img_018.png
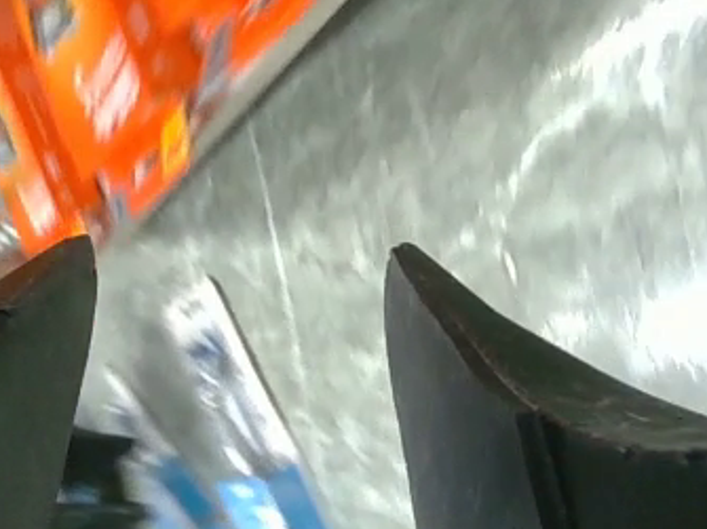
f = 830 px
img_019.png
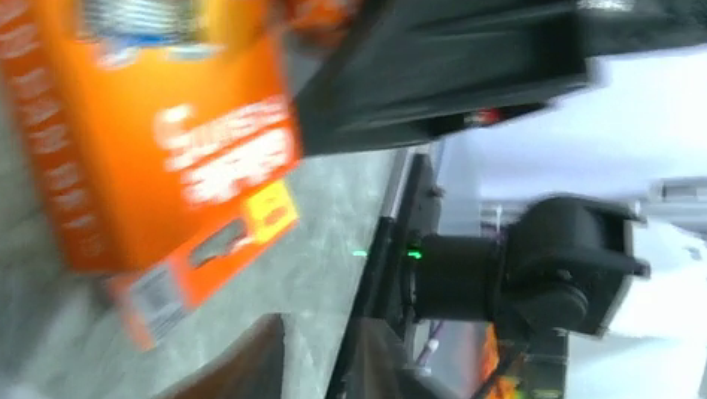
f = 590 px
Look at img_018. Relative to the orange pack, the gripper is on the right.
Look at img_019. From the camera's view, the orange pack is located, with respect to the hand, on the left.
